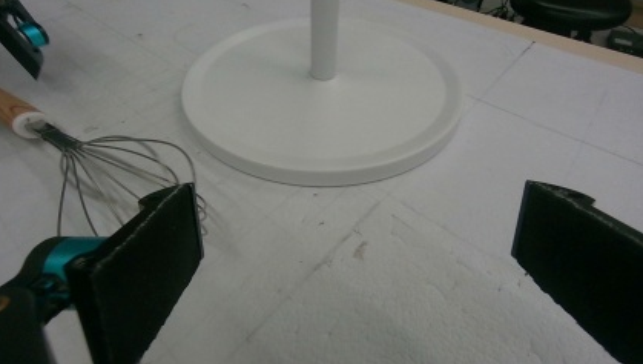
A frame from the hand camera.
What's the depth to pixel (553,194)? Roughly is fine.
Answer: 8 centimeters
Is pixel (418,82) or is pixel (174,14) the farther one from the camera?
Answer: pixel (174,14)
How far does the camera sit from pixel (174,324)? Roughly is fine.
Answer: 14 centimeters
From the camera, how far is pixel (221,94)? Roughly is fine.
Answer: 23 centimeters
